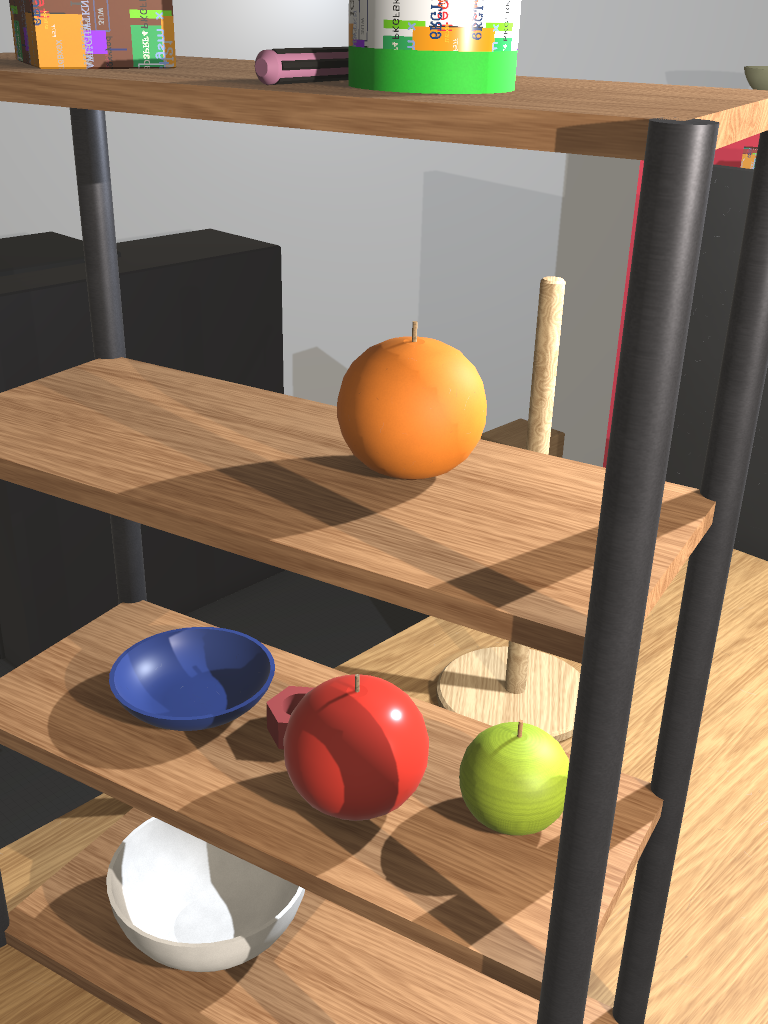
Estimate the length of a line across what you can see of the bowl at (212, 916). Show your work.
Physical size ≈ 12.9 cm
Endpoints: (109, 867), (271, 944)
Size in the image = sqrt((271 - 109)^2 + (944 - 867)^2) = 179 px
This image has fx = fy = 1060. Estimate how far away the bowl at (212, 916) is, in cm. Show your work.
Distance from the camera = focal length * physical size / size in the image = 1060 * 12.9 / 179 = 76.4 cm
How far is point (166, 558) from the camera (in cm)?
240.8
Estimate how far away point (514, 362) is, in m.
3.119
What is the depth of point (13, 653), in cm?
228.7
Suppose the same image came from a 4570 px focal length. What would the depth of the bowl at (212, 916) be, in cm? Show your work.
Distance from the camera = focal length * physical size / size in the image = 4570 * 12.9 / 179 = 329.3 cm
